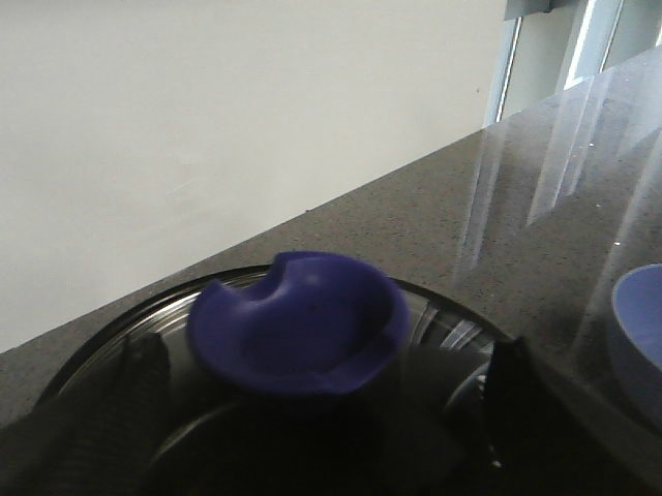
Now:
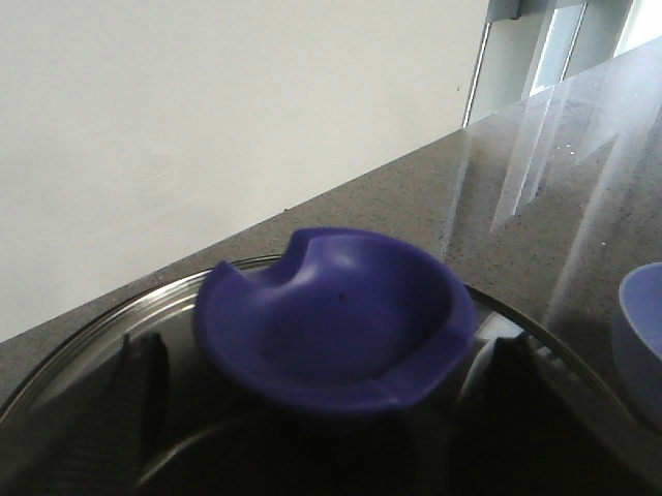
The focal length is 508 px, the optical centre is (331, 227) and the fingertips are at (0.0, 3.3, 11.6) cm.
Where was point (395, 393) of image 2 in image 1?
[331, 383]
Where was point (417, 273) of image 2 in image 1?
[371, 289]
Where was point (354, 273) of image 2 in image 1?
[323, 289]
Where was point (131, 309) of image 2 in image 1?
[156, 306]
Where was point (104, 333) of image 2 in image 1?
[131, 325]
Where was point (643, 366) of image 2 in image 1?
[629, 363]
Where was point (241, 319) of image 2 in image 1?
[225, 326]
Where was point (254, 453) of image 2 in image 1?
[254, 427]
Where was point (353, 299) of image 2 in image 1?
[321, 309]
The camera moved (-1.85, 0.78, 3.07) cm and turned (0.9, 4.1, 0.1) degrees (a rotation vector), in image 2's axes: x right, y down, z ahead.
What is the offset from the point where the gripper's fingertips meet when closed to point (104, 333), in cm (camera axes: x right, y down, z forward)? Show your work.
In image 1: (131, 325)
Lens distortion: small, but the shift is too small to rely on once the turn is undone
Depth ≈ 17.3 cm
Right of the camera = (x − centre x) × depth ÷ focal length = (104 − 331) × 17.3 ÷ 508 = -7.7 cm
Down from the camera = (y − centre y) × depth ÷ focal length = (333 − 227) × 17.3 ÷ 508 = 3.6 cm
From the fingertips = (right, down, depth) − fingertips = (-7.7, 3.6, 17.3) − (0.0, 3.3, 11.6) = (-7.7, 0.3, 5.7) cm
Between the fingers? no
